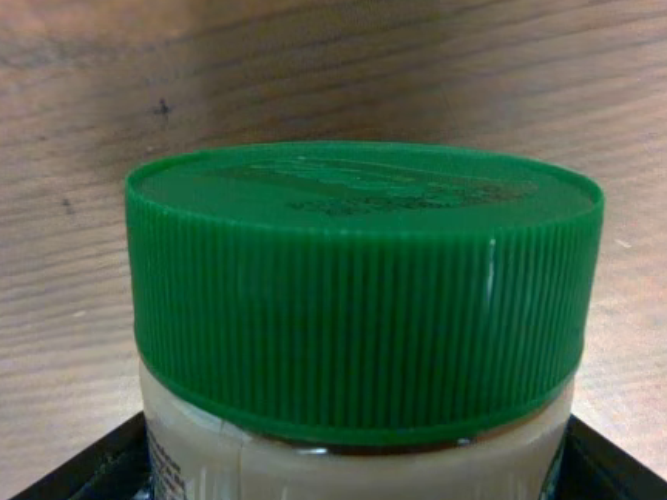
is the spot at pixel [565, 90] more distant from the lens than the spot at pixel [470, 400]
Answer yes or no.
yes

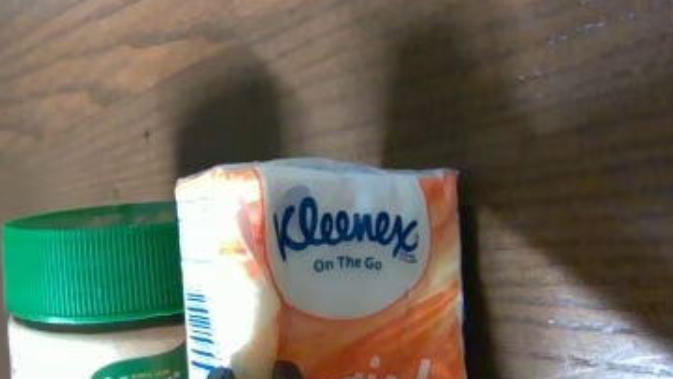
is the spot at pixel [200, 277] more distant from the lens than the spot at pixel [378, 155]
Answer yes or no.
no

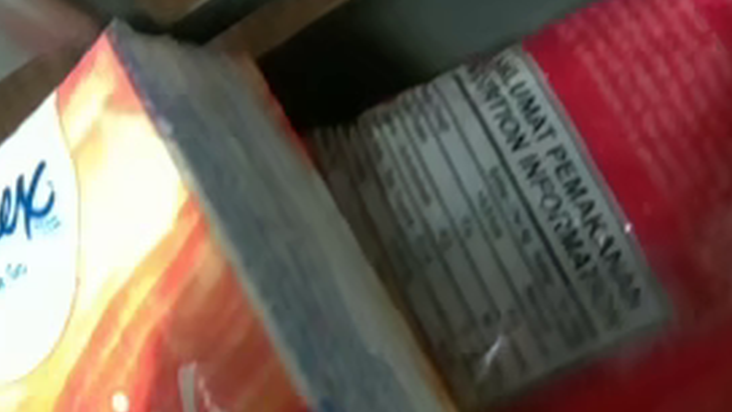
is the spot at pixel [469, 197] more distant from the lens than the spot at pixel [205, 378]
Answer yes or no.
yes

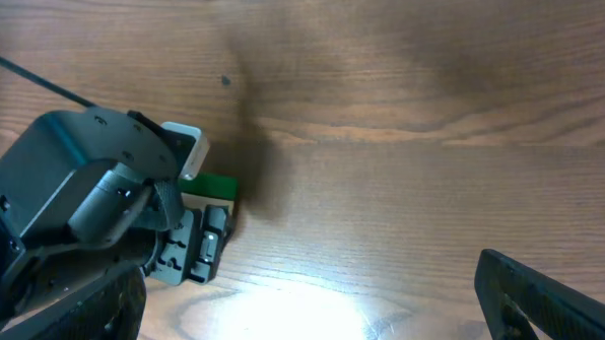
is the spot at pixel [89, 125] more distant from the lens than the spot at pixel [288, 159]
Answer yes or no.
no

